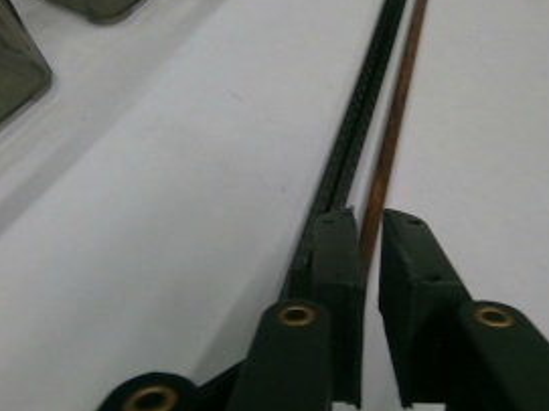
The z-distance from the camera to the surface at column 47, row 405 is 4.9 inches.
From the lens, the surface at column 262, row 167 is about 6.3 inches away.
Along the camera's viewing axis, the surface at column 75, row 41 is 7.6 inches out.
